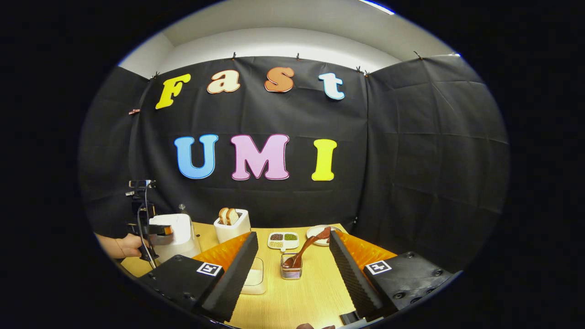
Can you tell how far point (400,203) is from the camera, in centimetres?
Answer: 71.1
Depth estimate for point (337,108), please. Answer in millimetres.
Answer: 933
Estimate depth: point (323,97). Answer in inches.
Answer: 35.8
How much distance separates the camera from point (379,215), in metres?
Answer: 0.847
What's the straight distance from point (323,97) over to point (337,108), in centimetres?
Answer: 13.4
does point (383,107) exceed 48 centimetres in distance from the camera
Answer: yes
